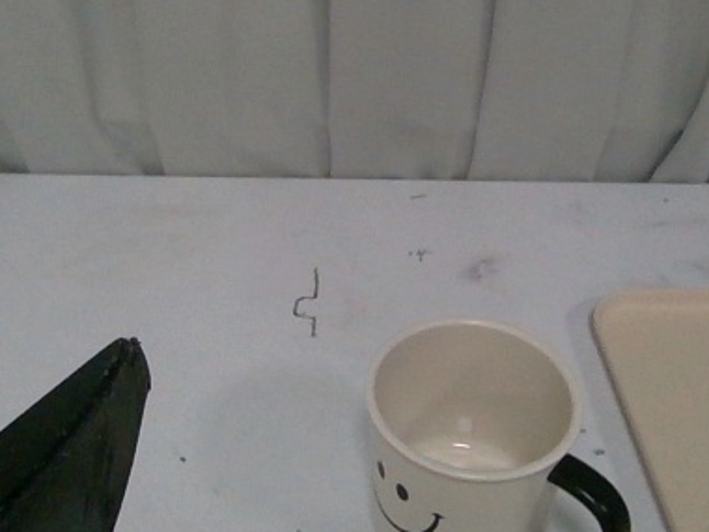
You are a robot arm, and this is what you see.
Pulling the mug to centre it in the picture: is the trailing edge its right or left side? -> right
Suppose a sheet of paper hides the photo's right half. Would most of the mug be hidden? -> yes
